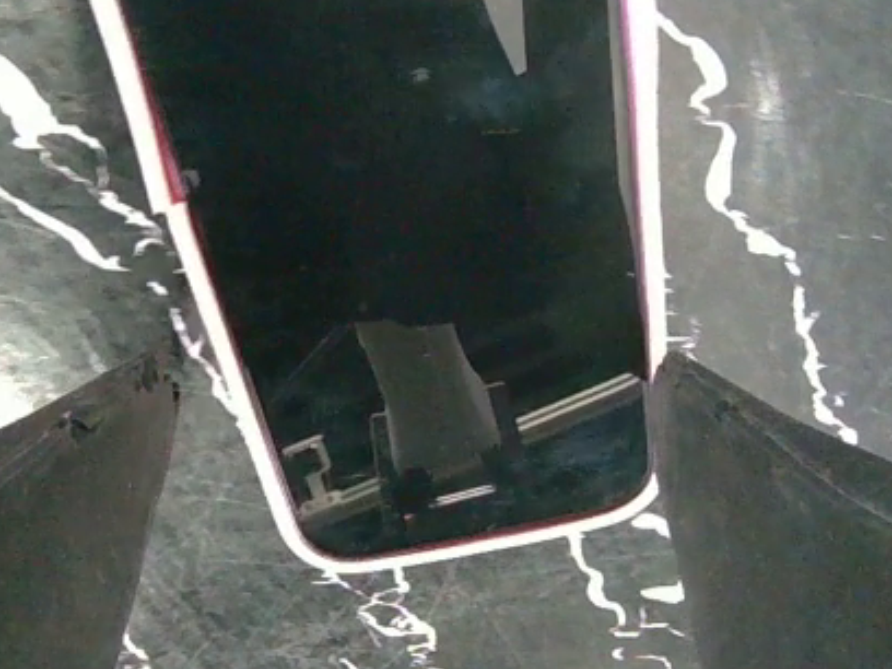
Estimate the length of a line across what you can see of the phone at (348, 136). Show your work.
True size ≈ 8.1 cm
Edges: (141, 153), (655, 111)
Apparent size = √((655 - 141)² + (153 - 111)²) = 516 px
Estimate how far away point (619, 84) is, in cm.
13.4
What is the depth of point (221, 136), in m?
0.13
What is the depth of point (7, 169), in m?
0.14
